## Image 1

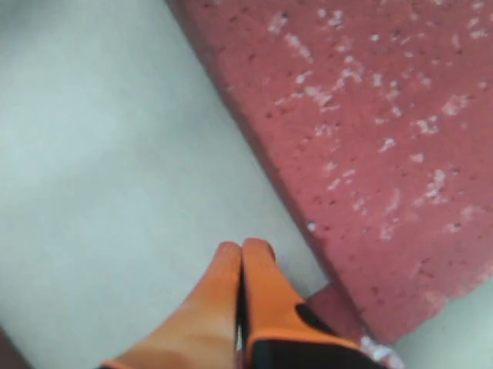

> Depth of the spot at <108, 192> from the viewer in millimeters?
about 151mm
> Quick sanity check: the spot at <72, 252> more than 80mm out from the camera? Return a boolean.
true
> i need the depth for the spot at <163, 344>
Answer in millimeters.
about 65mm
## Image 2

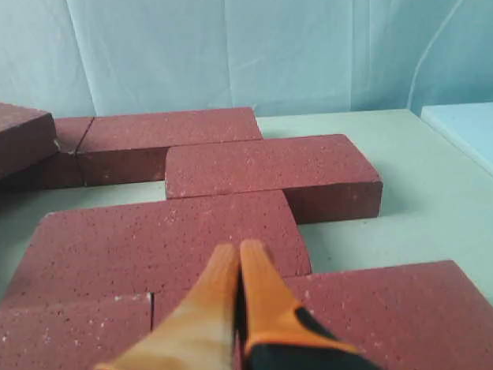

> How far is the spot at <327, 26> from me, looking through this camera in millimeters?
about 649mm
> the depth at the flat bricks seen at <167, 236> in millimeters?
about 347mm
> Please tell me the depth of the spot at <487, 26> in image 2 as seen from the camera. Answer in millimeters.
about 673mm
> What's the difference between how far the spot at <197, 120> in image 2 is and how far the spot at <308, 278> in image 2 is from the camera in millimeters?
about 261mm
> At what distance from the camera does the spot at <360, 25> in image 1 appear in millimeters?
about 105mm
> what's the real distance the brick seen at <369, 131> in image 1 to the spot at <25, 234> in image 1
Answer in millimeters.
about 133mm
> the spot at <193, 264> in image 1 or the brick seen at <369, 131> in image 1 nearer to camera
the brick seen at <369, 131> in image 1
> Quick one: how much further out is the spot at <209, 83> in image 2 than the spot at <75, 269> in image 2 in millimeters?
about 367mm
